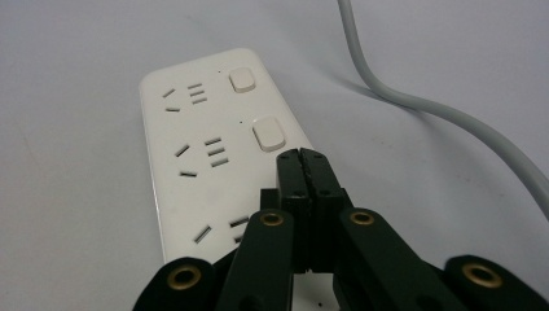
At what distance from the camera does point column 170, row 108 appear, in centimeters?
It's roughly 14 cm from the lens.
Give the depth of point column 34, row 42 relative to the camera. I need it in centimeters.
About 24 cm from the camera.
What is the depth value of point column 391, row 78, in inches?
The camera is 7 in from point column 391, row 78.
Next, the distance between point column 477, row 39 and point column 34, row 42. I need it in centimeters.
Somewhere around 36 cm.
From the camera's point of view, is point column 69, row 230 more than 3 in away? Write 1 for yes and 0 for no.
1
